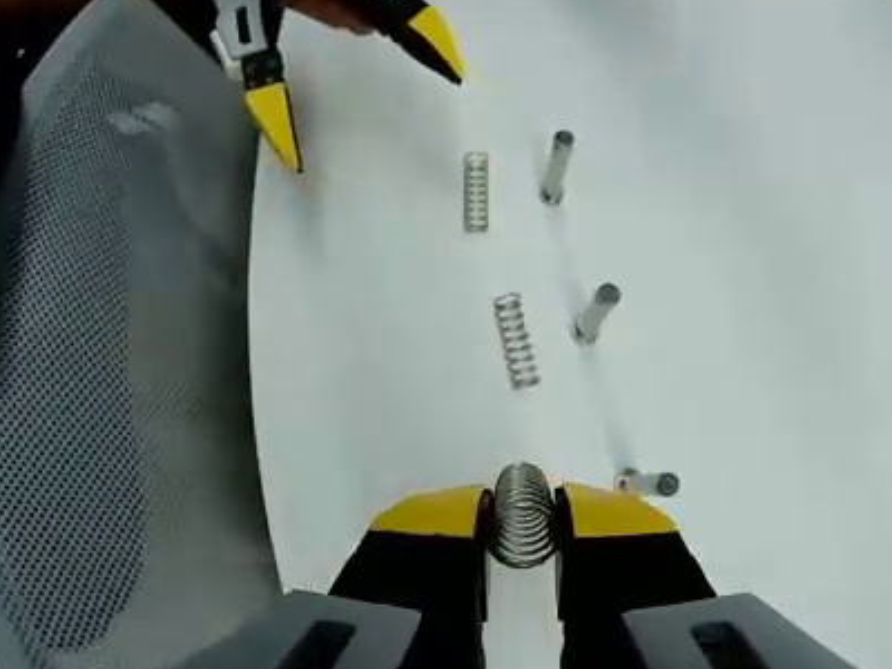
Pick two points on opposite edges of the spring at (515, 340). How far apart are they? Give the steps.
Physical size ≈ 5.4 cm
Opposite edges: (504, 294), (526, 386)
Size in pixels = √((526 - 504)² + (386 - 294)²) = 95 px
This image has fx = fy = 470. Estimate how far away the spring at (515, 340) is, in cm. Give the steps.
Depth = focal length · physical size / size in pixels = 470 · 5.4 / 95 = 26.7 cm
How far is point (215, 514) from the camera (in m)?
0.207
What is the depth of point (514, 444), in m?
0.240
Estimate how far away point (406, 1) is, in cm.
23.4
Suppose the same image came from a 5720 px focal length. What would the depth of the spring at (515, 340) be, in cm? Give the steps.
Depth = focal length · physical size / size in pixels = 5720 · 5.4 / 95 = 325.1 cm
